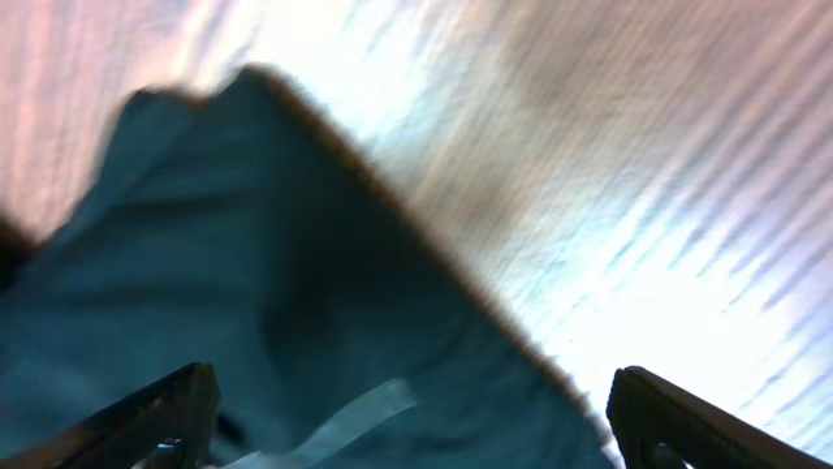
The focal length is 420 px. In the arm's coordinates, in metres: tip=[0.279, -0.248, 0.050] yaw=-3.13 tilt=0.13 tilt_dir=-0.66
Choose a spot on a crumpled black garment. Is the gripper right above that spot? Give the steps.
Crumpled black garment: at (247, 300)
Going straight down, the gripper lands at: (429, 280)
Gap right in the image ≈ -0.068 m
Gap up in the image ≈ -0.012 m
Image right, in the arm's axes = (cos(yaw), sin(yaw)) = (cos(-3.13), sin(-3.13)) = (-1.000, -0.012)
Image up, in the arm's axes = (-sin(yaw), cos(yaw)) = (0.012, -1.000)
Move = gap right × image right + gap up × image up = -0.068 × (-1.000, -0.012) + (-0.012) × (0.012, -1.000) = (0.068, 0.013) m
New position = tip + move = (0.279, -0.248) + (0.068, 0.013) = (0.347, -0.235) m
Distance to move = √(0.068² + 0.013²) = 0.069 m
Lined up (within 0.02 m)? 0.069 ≥ 0.02, so no
